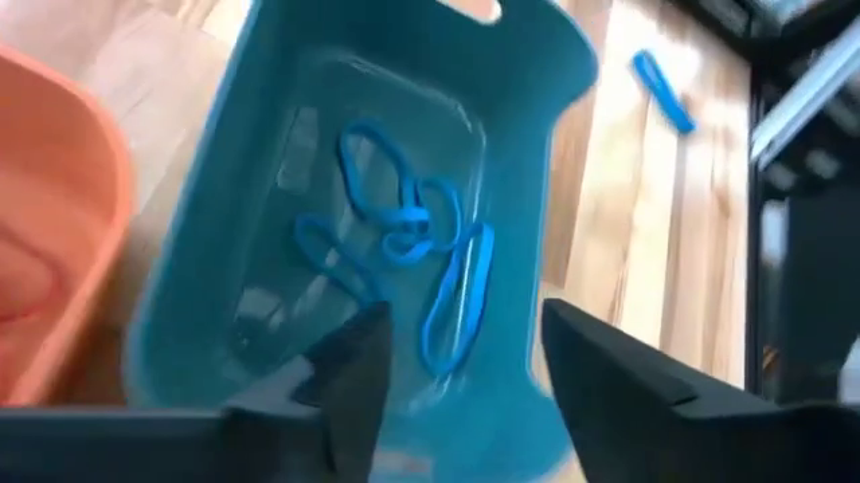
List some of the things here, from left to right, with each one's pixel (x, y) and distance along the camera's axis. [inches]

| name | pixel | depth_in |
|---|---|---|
| red cord | [54, 290] | 6.2 |
| teal plastic bin | [230, 297] | 7.1 |
| blue shoelace | [407, 238] | 9.0 |

